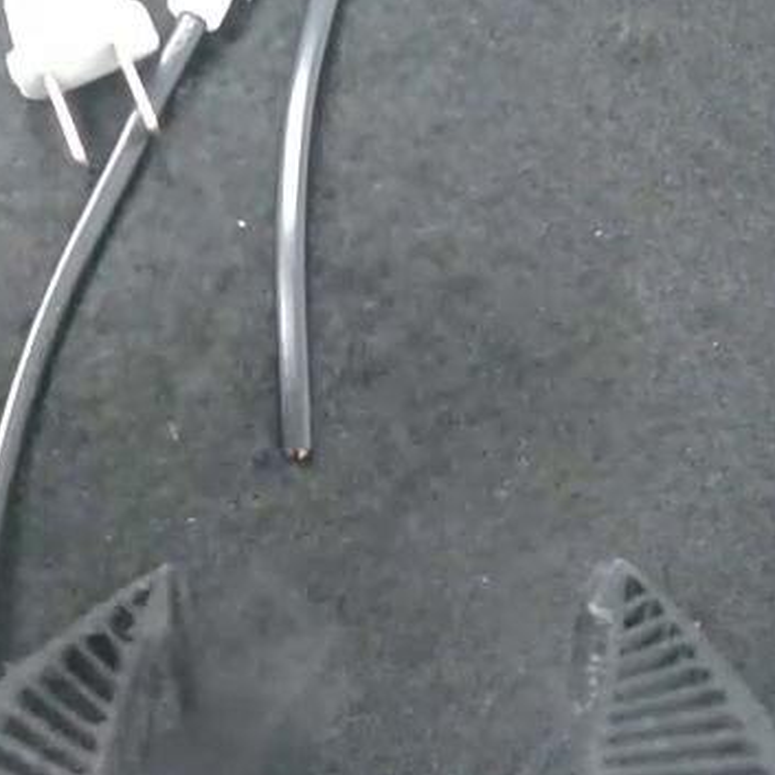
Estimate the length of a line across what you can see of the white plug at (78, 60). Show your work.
True span ≈ 2.0 cm
Endpoints: (7, 60), (137, 60)
Apparent span = 137 - 7 = 130 px
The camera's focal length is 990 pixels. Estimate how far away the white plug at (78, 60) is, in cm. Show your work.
Depth = focal length × true span / apparent span = 990 × 2.0 / 130 = 15.2 cm
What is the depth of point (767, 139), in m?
0.181
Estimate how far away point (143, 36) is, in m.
0.161
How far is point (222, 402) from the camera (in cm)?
16.3
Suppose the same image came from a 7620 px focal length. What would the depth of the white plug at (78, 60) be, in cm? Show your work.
Depth = focal length × true span / apparent span = 7620 × 2.0 / 130 = 117.2 cm
